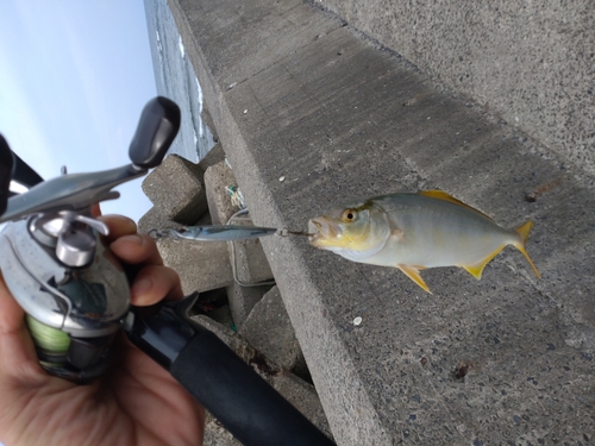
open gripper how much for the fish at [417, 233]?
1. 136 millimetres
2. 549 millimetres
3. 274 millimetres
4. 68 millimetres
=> 4. 68 millimetres
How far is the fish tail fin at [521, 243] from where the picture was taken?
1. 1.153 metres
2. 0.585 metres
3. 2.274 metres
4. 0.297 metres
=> 2. 0.585 metres
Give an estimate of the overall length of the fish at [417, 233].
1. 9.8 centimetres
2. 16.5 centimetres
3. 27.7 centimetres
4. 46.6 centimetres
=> 2. 16.5 centimetres
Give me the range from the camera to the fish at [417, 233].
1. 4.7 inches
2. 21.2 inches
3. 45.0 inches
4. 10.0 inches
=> 2. 21.2 inches
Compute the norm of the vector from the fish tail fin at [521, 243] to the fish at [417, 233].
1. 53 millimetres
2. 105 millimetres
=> 2. 105 millimetres
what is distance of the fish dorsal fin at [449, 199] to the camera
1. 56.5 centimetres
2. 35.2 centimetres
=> 1. 56.5 centimetres
